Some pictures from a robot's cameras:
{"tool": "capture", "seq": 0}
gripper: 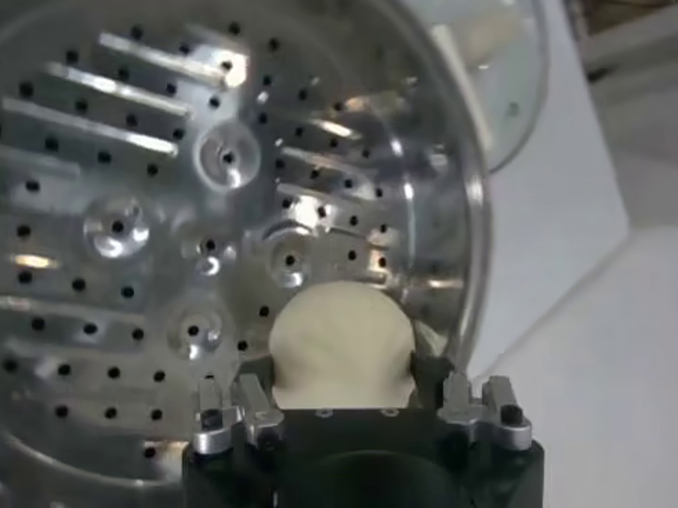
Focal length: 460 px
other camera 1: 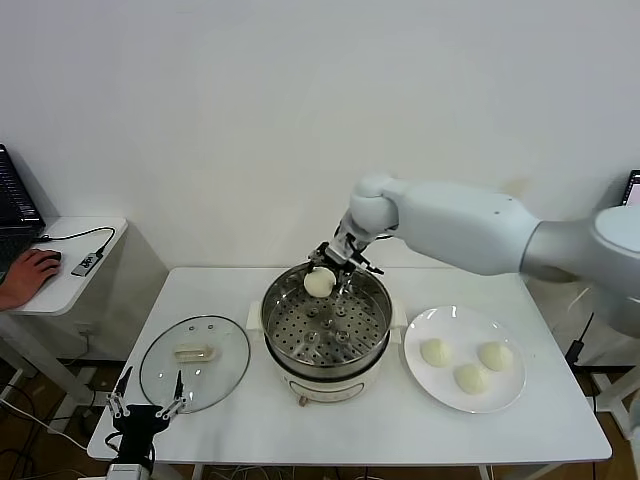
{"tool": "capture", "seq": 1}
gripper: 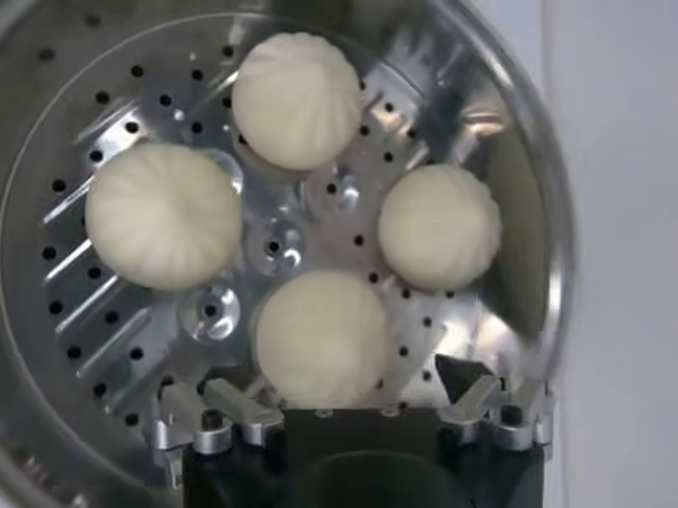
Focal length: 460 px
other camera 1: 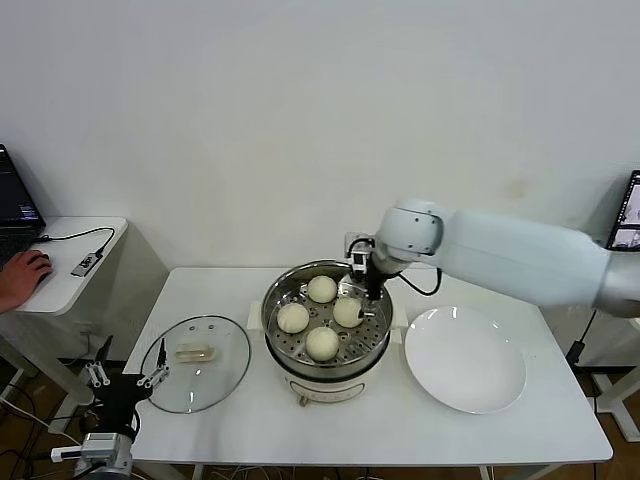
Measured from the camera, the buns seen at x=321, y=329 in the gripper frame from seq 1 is 21.8 cm away.
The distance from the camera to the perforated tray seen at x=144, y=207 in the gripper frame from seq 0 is 24.7 cm.
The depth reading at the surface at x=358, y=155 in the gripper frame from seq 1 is 28.0 cm.
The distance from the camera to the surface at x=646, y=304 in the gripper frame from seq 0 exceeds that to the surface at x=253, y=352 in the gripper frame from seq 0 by 26.9 cm.
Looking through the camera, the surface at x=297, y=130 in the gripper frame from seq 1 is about 23.1 cm away.
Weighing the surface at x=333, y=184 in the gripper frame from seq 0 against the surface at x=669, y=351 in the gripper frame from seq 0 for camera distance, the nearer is the surface at x=333, y=184 in the gripper frame from seq 0.
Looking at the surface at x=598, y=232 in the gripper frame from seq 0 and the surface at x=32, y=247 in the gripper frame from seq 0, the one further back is the surface at x=598, y=232 in the gripper frame from seq 0.
